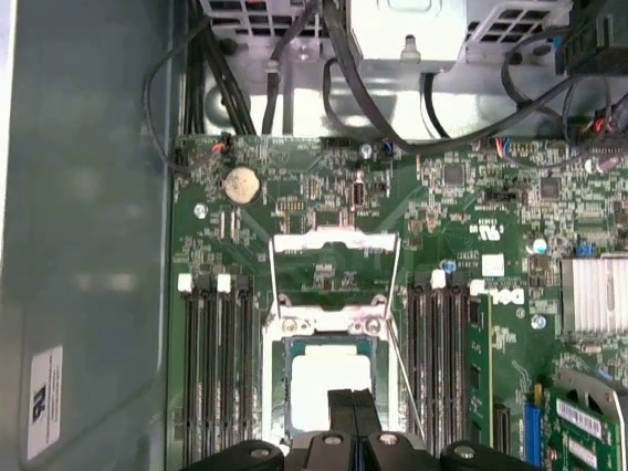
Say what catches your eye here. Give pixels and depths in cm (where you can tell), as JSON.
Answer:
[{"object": "cpu", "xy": [328, 372], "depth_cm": 23.9}, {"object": "thin wire lever", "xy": [401, 367]}, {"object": "green motherboard", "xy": [305, 180], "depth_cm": 25.3}, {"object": "processor socket", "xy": [275, 367], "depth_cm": 24.6}]

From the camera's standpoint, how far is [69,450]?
15.1 centimetres

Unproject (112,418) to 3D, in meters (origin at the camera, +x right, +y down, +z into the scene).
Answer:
(-0.084, 0.076, 0.184)

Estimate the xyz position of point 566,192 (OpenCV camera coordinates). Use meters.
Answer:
(0.150, -0.025, 0.255)

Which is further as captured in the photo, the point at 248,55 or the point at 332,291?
the point at 248,55

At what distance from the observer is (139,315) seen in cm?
21.3

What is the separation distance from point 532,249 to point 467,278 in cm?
4.3

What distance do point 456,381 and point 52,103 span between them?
22.9 centimetres

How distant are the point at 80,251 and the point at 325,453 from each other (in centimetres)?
11.1

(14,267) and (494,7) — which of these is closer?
(14,267)

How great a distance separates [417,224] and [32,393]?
0.193 m

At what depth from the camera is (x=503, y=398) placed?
248 millimetres

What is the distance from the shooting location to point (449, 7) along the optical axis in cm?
17.5

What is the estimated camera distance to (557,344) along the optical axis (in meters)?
0.249

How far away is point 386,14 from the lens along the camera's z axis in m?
0.175

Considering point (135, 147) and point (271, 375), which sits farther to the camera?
point (271, 375)

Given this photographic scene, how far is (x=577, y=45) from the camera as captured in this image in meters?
0.198

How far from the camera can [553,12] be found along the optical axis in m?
0.229
